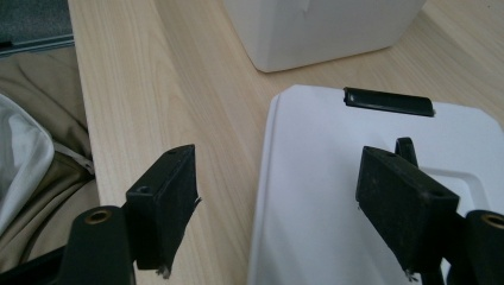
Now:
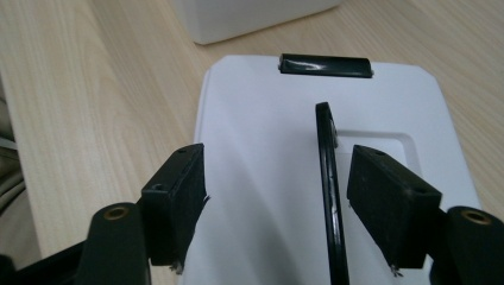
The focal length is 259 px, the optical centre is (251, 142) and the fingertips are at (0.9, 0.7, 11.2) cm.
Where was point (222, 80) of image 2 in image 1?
[291, 107]
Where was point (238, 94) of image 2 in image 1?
[306, 122]
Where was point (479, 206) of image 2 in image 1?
out of view
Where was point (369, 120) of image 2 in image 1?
[432, 157]
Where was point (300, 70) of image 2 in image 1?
[364, 104]
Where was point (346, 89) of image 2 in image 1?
[409, 125]
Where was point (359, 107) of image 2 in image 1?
[423, 144]
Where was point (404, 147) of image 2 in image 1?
[470, 188]
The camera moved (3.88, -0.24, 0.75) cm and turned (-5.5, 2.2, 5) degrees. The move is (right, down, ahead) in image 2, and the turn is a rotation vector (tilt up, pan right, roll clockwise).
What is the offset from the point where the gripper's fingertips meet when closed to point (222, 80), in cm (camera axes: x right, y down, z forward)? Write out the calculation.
Match in image 1: (291, 107)
Lens distortion: small
Without the rotation = (291, 107) rotated by (5.5, -2.2, -5) degrees = (277, 79)
Parallax in x = 277 - 222 = 55 px
Pixels from centre = 277 - 251 = 26 px
Depth = (focal length * move right - pixels from centre * move ahead) / parallax = (259 * 3.88 - 26 * 0.75) / 55 = (1004.92 - 19.5) / 55 = 985.42 / 55 = 17.9 cm
Right of the camera = (x - centre x) * depth / focal length = (222 - 251) * 17.9 / 259 = -2.0 cm
Down from the camera = (y - centre y) * depth / focal length = (80 - 142) * 17.9 / 259 = -4.3 cm
From the fingertips = (right, down, depth) - fingertips = (-2.0, -4.3, 17.9) - (0.9, 0.7, 11.2) = (-2.9, -5.0, 6.7) cm
Is that point where the fingertips would close? no
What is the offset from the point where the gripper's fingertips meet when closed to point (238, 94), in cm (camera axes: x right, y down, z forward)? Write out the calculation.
Match in image 1: (306, 122)
Lens distortion: small
Without the rotation = (306, 122) rotated by (5.5, -2.2, -5) degrees = (293, 93)
Parallax in x = 293 - 238 = 55 px
Pixels from centre = 293 - 251 = 42 px
Depth = (focal length * move right - pixels from centre * move ahead) / parallax = (259 * 3.88 - 42 * 0.75) / 55 = (1004.92 - 31.5) / 55 = 973.42 / 55 = 17.7 cm
Right of the camera = (x - centre x) * depth / focal length = (238 - 251) * 17.7 / 259 = -0.9 cm
Down from the camera = (y - centre y) * depth / focal length = (94 - 142) * 17.7 / 259 = -3.3 cm
From the fingertips = (right, down, depth) - fingertips = (-0.9, -3.3, 17.7) - (0.9, 0.7, 11.2) = (-1.8, -4.0, 6.5) cm
Is that point where the fingertips would close? no
